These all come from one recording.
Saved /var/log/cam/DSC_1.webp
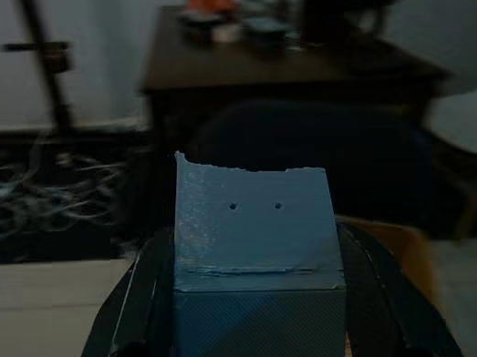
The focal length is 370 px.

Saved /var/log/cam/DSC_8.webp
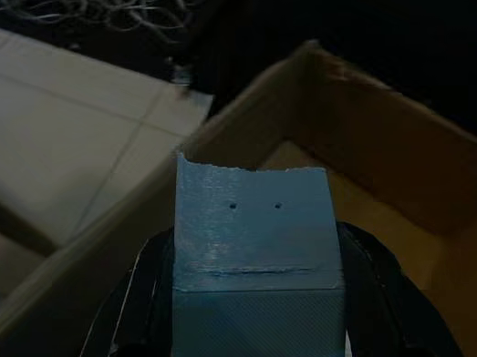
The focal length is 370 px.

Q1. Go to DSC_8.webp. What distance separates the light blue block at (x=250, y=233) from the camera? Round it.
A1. The depth is 9 cm.

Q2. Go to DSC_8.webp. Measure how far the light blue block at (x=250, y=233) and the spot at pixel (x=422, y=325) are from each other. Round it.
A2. Looks like 4 cm.

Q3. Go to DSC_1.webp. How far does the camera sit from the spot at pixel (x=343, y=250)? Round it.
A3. The camera is 9 cm from the spot at pixel (x=343, y=250).

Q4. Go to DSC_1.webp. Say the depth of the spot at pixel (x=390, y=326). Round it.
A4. It's roughly 7 cm from the lens.

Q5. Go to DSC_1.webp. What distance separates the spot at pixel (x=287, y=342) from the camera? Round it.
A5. Looks like 9 cm.

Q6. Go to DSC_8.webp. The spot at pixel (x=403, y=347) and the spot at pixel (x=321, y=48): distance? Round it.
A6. I'd say 45 cm.

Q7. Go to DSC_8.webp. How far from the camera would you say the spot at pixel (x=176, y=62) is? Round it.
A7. 113 cm.

